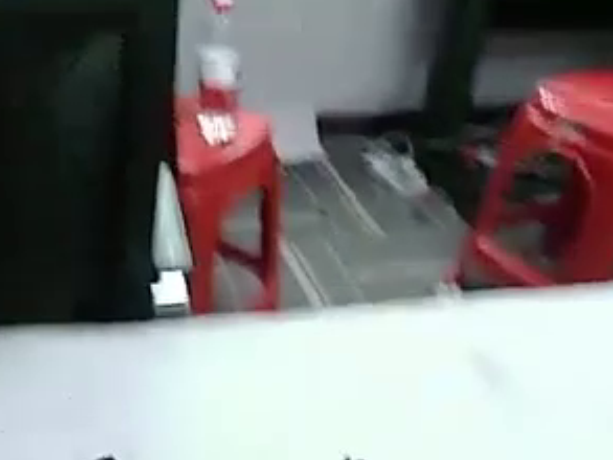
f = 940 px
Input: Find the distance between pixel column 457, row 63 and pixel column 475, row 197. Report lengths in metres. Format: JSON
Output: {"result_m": 0.36}
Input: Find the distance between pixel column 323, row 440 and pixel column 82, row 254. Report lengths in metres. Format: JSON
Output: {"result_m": 0.26}
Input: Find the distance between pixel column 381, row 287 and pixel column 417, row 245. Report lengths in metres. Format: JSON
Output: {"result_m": 0.17}
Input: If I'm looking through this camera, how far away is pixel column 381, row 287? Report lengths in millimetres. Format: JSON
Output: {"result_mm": 1843}
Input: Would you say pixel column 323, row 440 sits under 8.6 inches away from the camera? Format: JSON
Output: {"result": false}
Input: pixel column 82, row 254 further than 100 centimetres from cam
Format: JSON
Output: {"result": false}
